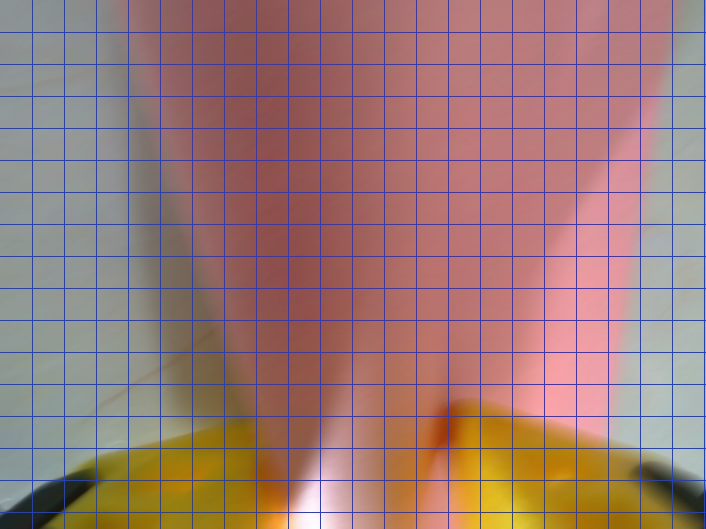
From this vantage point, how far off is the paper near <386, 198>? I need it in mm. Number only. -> 67
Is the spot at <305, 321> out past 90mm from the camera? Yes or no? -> no
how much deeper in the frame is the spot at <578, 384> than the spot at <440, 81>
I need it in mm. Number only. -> 40
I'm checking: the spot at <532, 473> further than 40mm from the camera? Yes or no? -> yes
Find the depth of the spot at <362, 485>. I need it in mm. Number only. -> 80
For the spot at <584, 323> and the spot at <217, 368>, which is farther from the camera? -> spot at <584, 323>
